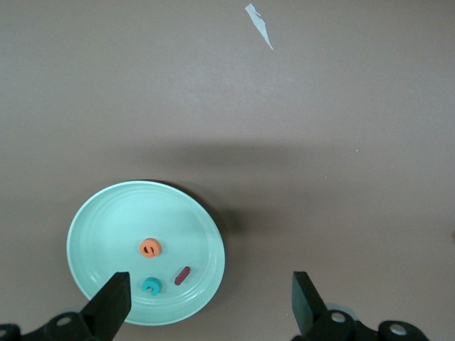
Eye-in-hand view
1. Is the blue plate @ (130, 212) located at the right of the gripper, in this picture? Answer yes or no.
No
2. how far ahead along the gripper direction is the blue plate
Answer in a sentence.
Along where the gripper points, the separation between its tips and the blue plate is 18.7 cm.
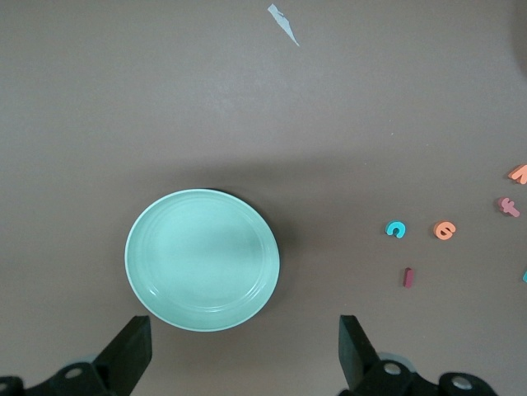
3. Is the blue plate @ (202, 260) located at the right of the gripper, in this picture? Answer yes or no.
No
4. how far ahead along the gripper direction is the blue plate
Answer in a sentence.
Along where the gripper points, the separation between its tips and the blue plate is 26.3 cm.
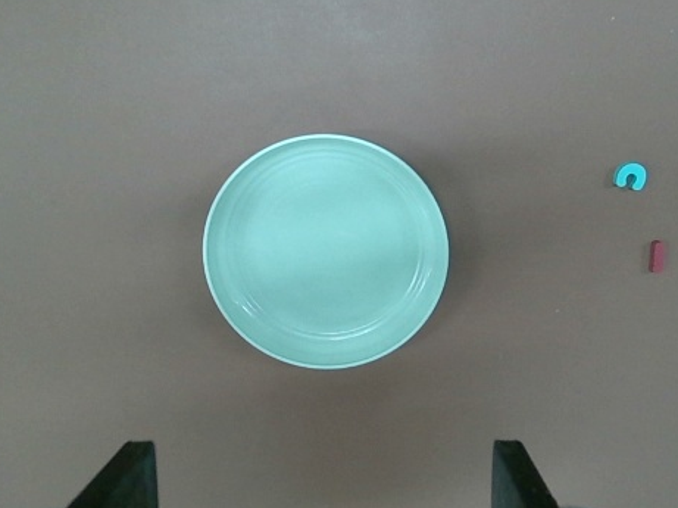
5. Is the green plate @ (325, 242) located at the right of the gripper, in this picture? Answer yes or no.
No
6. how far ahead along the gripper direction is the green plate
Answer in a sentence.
Along where the gripper points, the separation between its tips and the green plate is 31.7 cm.
